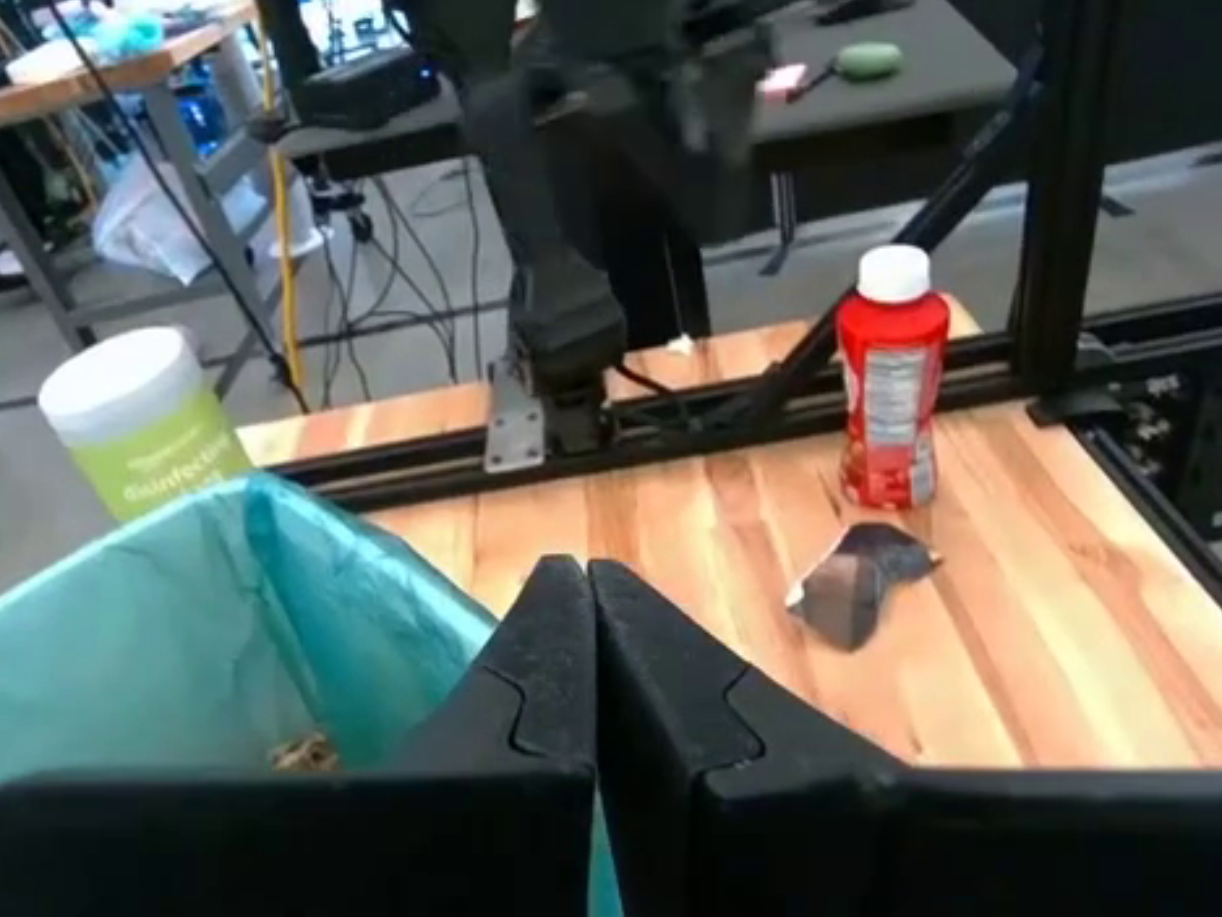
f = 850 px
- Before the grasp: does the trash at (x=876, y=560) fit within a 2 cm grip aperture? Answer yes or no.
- No
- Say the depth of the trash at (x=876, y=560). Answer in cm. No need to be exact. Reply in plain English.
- Seen from the camera, the trash at (x=876, y=560) lies at a depth of 55 cm.
